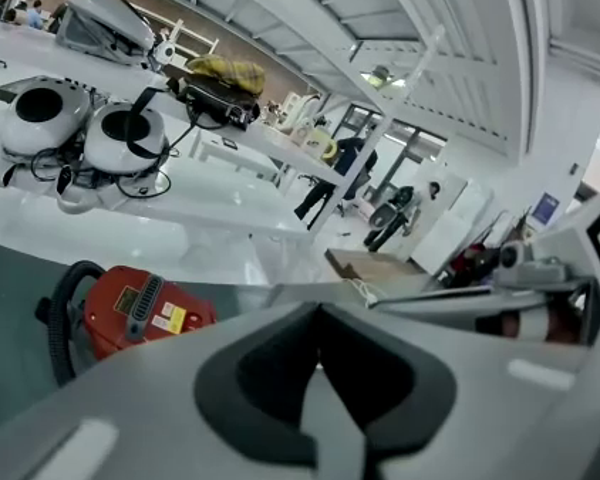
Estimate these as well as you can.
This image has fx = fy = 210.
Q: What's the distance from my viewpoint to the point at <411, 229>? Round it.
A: 11 ft
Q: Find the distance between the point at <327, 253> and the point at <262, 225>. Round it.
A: 5 ft
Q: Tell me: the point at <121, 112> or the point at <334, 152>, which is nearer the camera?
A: the point at <121, 112>
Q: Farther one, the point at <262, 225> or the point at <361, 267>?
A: the point at <361, 267>
